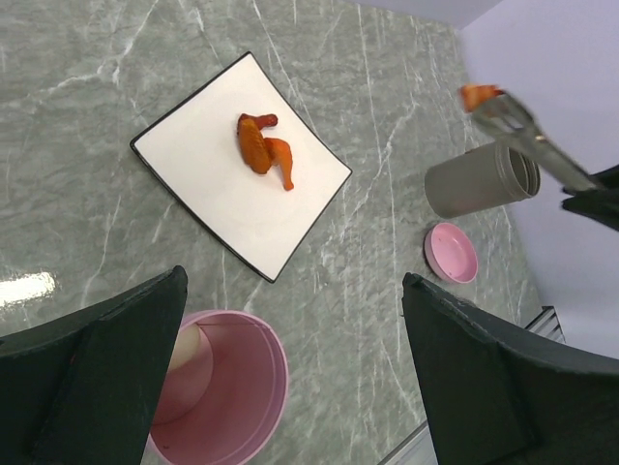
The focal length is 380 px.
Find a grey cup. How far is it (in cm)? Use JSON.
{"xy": [493, 174], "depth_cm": 59.1}
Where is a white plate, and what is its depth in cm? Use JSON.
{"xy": [261, 220], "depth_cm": 46.2}
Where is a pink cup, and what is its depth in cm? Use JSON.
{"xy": [218, 420], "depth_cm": 32.3}
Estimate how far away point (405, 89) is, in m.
0.72
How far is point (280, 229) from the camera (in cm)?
47.3
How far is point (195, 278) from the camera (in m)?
0.41
